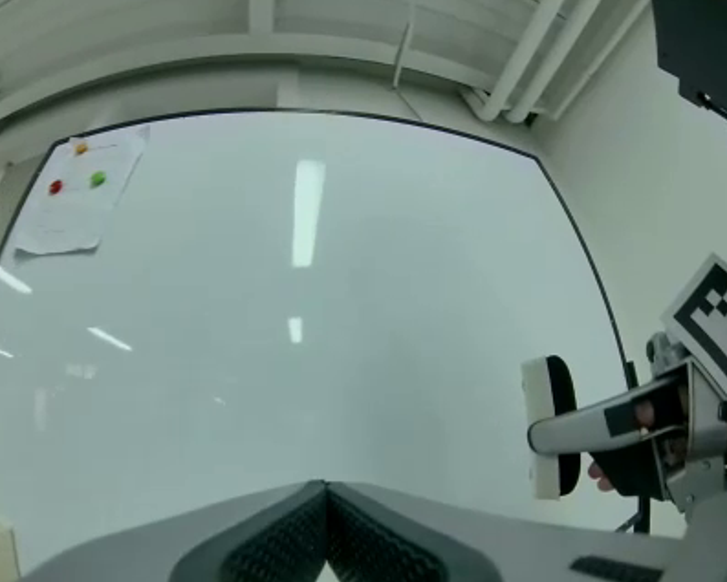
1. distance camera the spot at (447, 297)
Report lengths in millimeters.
411 mm
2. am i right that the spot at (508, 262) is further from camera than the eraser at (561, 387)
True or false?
True
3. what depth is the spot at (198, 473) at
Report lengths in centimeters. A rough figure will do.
22 cm
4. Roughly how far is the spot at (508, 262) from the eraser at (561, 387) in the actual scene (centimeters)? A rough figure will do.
34 cm
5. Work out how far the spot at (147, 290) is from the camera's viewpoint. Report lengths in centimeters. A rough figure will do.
30 cm
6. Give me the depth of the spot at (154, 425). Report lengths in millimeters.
232 mm
